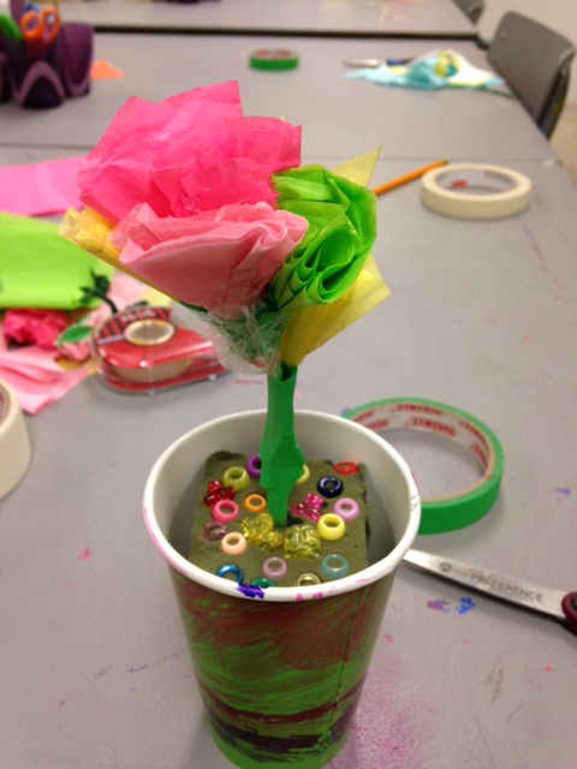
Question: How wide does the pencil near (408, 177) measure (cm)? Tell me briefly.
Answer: roughly 0.6 cm

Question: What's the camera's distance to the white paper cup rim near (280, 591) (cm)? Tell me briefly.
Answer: It's about 30.2 cm away.

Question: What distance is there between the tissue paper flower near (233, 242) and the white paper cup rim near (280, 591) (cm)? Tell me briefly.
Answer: Roughly 10.6 cm.

